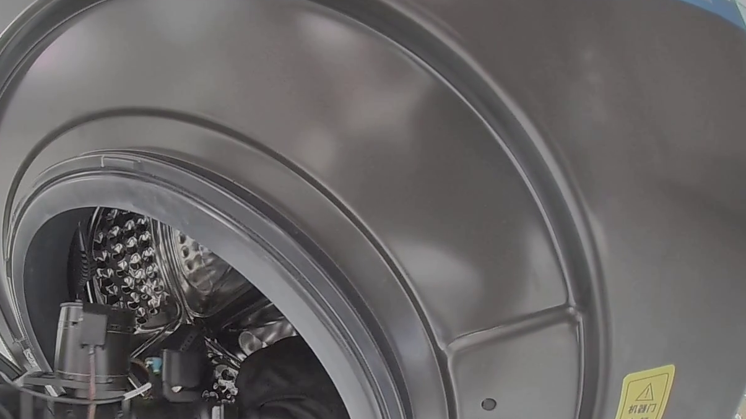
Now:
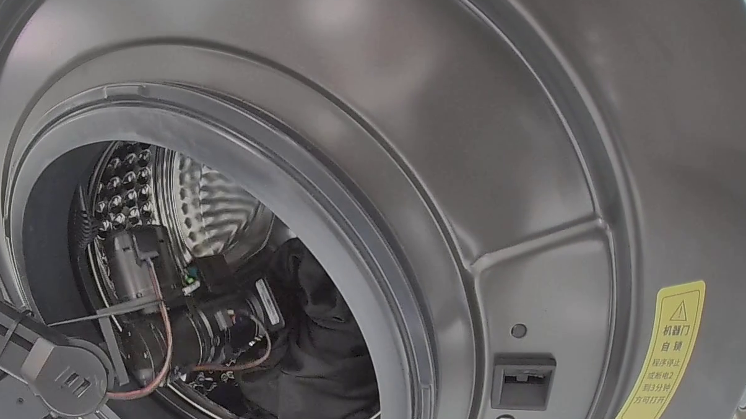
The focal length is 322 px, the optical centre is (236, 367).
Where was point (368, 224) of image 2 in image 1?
[348, 305]
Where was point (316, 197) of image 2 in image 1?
[299, 279]
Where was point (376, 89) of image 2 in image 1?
[358, 181]
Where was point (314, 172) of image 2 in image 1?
[298, 256]
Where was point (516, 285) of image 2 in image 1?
[487, 364]
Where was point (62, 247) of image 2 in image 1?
[62, 286]
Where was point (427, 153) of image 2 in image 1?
[405, 244]
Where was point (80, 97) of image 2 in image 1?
[77, 159]
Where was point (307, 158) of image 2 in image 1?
[292, 243]
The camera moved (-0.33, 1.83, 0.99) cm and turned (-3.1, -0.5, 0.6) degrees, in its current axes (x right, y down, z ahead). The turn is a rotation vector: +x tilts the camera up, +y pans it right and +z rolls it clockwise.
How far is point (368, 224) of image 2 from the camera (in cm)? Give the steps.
Match in image 1: (348, 305)
Lens distortion: too large to triangulate
Depth ~ 9.1 cm
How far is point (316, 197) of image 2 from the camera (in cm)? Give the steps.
Match in image 1: (299, 279)
Lens distortion: too large to triangulate
Depth ~ 9.3 cm
